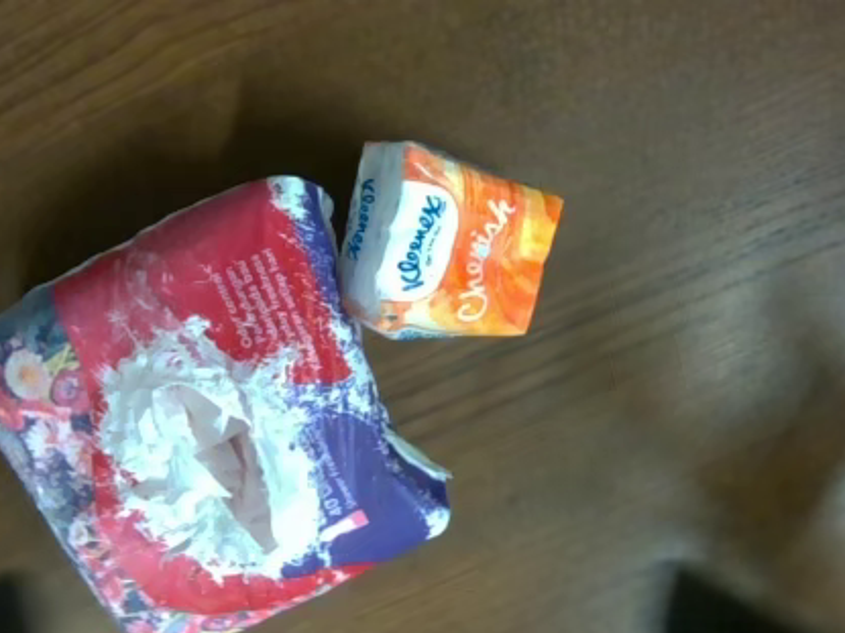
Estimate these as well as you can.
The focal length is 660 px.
The side-to-side move that centers the gripper on the red-and-purple packet seen at <208, 438> is 41 mm left.
The gap between the jaw tips and the small orange tissue pack seen at <448, 243> is about 134 mm.
